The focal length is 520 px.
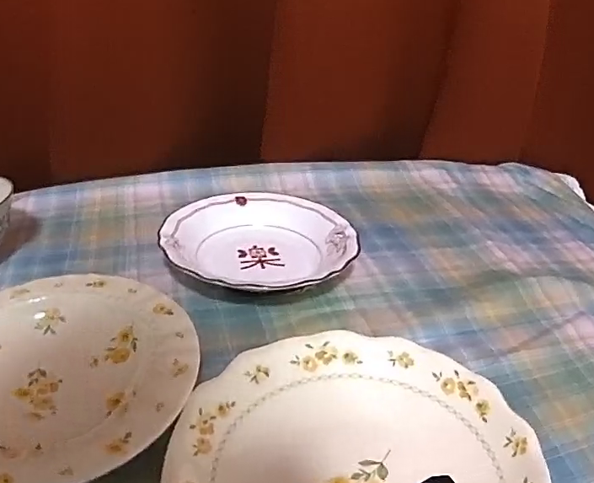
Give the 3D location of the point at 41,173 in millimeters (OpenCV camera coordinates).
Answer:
(-311, -94, 589)

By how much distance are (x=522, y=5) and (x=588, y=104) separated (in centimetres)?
19.5

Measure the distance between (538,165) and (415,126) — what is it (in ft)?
0.737

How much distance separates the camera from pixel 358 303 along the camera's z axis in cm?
42.9

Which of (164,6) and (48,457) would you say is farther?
(164,6)

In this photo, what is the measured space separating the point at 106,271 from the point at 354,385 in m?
0.250

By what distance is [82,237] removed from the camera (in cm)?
50.1

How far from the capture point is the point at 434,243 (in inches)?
21.31

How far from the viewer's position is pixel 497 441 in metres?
0.279

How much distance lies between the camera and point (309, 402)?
308mm

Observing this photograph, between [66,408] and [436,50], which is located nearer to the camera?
[66,408]

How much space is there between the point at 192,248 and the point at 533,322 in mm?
315

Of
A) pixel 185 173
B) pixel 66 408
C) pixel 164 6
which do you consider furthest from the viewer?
pixel 185 173

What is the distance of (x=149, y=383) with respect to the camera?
0.284 meters

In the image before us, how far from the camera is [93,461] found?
22.5cm

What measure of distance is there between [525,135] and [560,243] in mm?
221

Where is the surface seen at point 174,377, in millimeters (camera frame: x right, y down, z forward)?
(-69, 77, 283)

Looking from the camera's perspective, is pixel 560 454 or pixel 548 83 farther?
pixel 548 83

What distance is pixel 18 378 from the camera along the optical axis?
305 mm

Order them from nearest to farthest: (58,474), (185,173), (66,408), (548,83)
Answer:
(58,474)
(66,408)
(185,173)
(548,83)

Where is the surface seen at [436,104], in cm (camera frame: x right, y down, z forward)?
(20.1, -19.6, 70.0)

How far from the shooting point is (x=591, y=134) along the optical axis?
0.718m

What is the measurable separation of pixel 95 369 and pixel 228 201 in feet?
0.802
